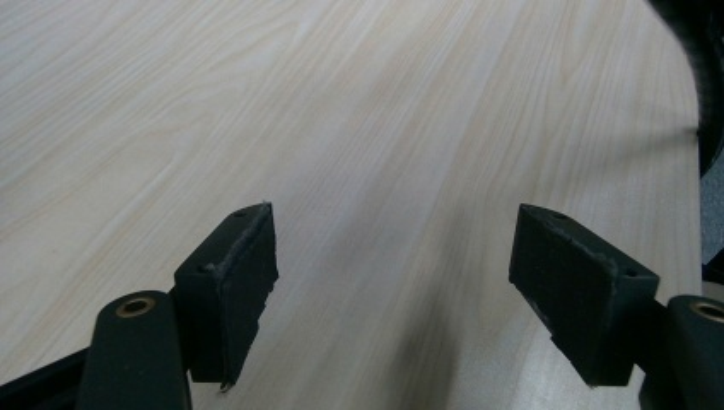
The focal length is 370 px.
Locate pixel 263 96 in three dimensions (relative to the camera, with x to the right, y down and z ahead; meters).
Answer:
(-0.054, -0.059, 0.202)

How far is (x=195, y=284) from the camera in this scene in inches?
2.64

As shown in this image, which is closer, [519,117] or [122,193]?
[122,193]

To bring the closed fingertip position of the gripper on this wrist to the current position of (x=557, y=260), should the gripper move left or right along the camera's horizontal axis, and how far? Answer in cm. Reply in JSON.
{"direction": "right", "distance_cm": 3.5}

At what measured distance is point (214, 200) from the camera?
0.164 meters

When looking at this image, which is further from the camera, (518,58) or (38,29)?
(38,29)

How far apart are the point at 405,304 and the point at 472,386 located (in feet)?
0.113

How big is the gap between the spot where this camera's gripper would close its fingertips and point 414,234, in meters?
0.043

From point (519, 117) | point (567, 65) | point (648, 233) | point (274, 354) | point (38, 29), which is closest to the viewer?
point (274, 354)

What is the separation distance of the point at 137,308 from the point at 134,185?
12.4 cm

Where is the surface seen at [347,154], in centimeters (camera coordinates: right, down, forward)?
(-0.7, -2.4, 17.8)

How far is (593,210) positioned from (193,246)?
17.0 centimetres

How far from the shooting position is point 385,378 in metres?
0.124

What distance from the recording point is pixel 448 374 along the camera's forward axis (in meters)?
0.124

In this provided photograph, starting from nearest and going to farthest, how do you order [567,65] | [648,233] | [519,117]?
[648,233]
[519,117]
[567,65]

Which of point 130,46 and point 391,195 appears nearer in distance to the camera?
point 391,195

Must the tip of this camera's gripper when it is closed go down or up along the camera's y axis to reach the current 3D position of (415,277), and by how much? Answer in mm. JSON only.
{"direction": "down", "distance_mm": 21}

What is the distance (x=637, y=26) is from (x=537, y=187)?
16.0 cm

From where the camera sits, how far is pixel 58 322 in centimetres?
13.5

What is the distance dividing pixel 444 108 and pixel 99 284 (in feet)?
0.575

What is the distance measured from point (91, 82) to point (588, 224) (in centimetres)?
26.9

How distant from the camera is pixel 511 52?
222 mm

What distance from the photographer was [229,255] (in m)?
0.073

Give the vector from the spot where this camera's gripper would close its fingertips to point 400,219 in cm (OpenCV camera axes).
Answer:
(0.7, -0.1, 4.5)

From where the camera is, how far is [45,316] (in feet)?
0.447

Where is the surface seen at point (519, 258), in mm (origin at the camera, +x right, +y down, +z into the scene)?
(42, 14, 99)

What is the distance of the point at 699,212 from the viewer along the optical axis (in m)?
0.159
